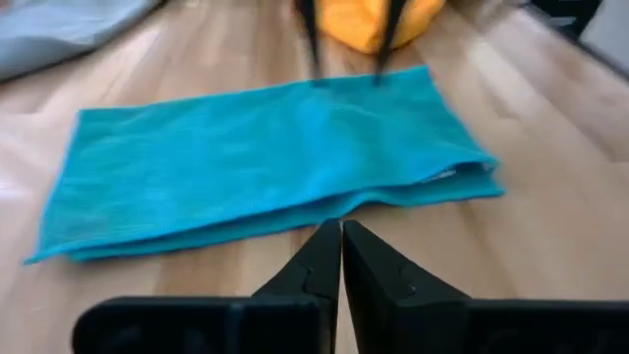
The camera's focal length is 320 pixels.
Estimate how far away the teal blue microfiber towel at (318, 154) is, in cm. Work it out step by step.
True size ≈ 29.4 cm
Opposite edges: (53, 190), (469, 135)
Size in the image = √((469 - 53)² + (190 - 135)²) = 420 px
Depth = focal length · true size / size in the image = 320 · 29.4 / 420 = 22.4 cm
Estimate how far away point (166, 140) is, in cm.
23.8
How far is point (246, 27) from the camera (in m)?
0.384
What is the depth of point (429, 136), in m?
0.241
